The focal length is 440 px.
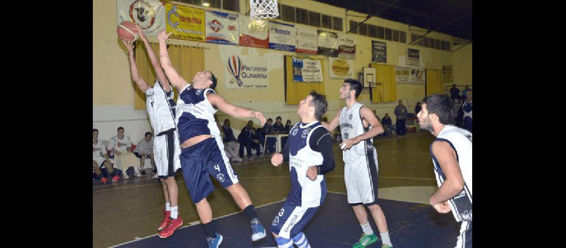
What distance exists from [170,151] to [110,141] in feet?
20.1

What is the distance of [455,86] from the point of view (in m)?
23.2

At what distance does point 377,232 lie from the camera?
522cm

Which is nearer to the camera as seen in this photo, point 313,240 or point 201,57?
point 313,240

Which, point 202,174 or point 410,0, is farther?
point 410,0

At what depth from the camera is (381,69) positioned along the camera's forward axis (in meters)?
21.4

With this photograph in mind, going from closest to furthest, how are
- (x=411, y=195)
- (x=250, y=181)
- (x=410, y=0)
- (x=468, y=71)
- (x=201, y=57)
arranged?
(x=411, y=195)
(x=250, y=181)
(x=201, y=57)
(x=410, y=0)
(x=468, y=71)

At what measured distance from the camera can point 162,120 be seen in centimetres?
560

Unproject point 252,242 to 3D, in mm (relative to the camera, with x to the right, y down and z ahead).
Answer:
(-340, 1325, 4891)

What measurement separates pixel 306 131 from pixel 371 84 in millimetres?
17625

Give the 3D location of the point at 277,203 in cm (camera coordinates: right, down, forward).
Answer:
(-9, 128, 707)

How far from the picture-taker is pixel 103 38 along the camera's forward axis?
37.4ft

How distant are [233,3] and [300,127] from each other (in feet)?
38.5

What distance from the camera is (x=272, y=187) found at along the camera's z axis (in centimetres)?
856

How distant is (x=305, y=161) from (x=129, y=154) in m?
8.21

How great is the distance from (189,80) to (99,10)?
122 inches

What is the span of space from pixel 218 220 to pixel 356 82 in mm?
2687

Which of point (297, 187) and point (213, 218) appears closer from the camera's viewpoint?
point (297, 187)

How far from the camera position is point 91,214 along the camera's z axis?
2.46 metres

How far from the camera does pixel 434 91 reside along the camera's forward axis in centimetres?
2527

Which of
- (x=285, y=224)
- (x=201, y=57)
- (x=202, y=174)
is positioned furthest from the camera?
(x=201, y=57)

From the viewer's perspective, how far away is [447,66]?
26828 millimetres

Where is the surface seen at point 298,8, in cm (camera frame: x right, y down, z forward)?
(58, -447, 1694)
